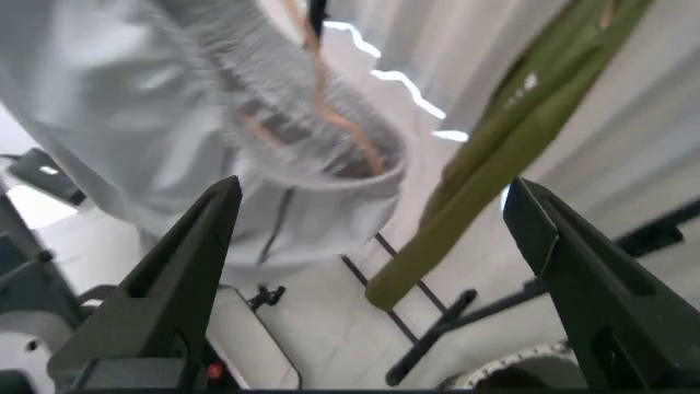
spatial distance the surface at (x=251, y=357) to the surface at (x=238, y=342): 4.1 cm
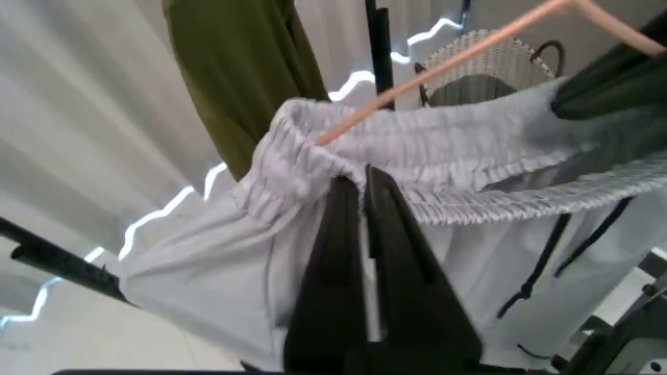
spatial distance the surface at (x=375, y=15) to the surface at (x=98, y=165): 109.3 cm
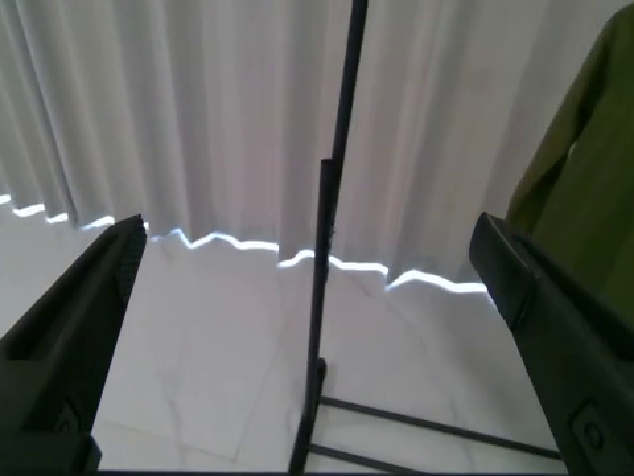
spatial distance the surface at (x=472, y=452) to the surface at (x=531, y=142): 87.2 cm
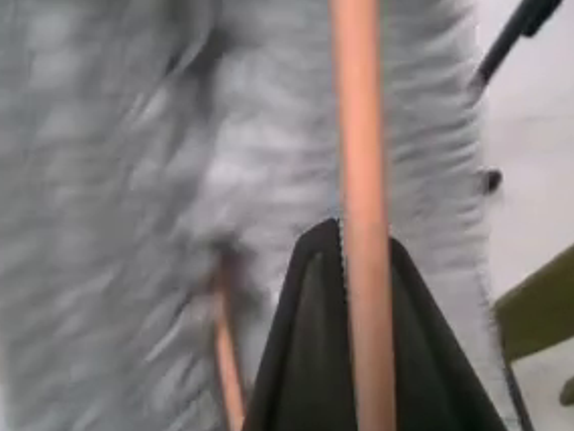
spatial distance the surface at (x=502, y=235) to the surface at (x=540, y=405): 32.8 cm
